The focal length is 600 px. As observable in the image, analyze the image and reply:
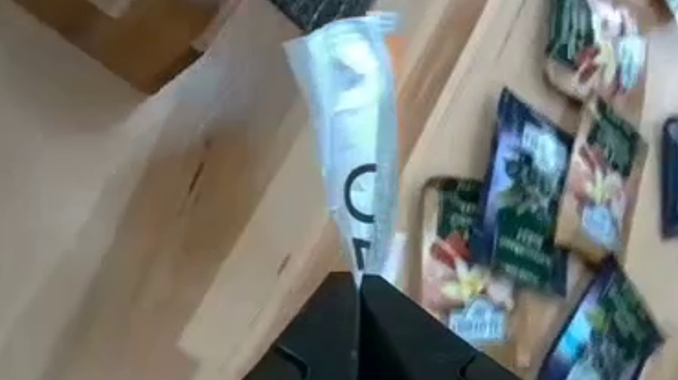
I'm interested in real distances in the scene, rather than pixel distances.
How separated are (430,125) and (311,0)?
2.66 inches

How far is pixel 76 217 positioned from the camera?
0.169m

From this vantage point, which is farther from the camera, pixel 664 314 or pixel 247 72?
pixel 664 314

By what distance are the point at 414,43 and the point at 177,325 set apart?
14.0 cm

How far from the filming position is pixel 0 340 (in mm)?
157

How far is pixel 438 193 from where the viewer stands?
237mm

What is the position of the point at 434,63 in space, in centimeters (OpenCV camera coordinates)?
(3.8, -5.1, 24.3)

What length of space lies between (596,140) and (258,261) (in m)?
0.181

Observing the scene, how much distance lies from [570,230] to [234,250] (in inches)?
6.36

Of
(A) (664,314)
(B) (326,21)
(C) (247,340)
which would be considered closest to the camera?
(C) (247,340)

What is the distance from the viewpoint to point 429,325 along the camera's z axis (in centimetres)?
8.4

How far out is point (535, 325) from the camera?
0.264 metres

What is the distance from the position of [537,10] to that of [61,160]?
0.216 m

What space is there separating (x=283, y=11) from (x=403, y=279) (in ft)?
0.352

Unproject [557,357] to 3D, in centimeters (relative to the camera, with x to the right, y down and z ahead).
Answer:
(9.6, 7.4, 26.6)

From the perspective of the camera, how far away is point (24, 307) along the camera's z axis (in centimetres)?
16.0

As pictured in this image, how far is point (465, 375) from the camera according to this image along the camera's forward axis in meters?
0.069

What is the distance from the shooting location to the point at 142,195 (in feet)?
0.588

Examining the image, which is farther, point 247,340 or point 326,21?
point 326,21

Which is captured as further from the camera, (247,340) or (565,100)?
(565,100)

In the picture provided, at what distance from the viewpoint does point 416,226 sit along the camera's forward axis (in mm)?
231

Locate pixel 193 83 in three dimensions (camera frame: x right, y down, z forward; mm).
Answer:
(-47, -34, 190)

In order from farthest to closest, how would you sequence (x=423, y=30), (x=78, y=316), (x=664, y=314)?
(x=664, y=314)
(x=423, y=30)
(x=78, y=316)
